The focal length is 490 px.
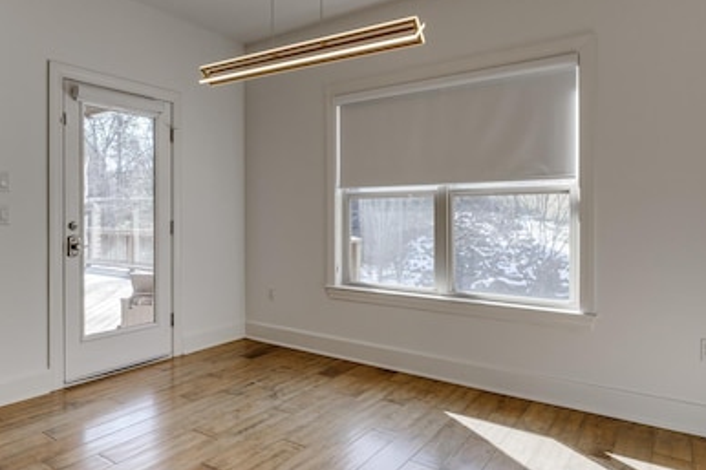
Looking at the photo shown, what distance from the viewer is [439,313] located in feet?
12.7

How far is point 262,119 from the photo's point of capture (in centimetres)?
494

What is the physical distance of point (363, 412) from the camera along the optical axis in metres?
3.27

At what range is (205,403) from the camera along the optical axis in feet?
11.2

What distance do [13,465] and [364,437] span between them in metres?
1.86

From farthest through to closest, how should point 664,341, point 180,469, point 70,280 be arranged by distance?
point 70,280, point 664,341, point 180,469

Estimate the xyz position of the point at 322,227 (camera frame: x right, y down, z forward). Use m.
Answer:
(-0.28, -0.07, 4.53)

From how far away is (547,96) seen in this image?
11.0 feet

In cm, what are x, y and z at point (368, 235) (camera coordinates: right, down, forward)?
(14, -1, 439)

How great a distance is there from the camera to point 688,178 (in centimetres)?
291

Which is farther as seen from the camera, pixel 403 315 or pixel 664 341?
pixel 403 315

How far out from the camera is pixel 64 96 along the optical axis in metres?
3.64

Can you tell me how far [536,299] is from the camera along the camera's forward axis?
139 inches

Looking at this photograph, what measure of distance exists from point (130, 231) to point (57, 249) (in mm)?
607

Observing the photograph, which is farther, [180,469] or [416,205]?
[416,205]

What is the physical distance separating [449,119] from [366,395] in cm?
216

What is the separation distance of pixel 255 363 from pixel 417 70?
282cm

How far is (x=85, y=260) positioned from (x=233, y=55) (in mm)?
2472

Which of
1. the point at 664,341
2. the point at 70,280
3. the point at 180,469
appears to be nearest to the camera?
the point at 180,469

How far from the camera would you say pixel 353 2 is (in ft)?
13.3

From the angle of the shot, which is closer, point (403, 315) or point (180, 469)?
point (180, 469)

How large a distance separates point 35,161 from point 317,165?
7.29 feet

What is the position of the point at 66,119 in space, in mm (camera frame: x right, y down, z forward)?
(-2160, -872, 3651)
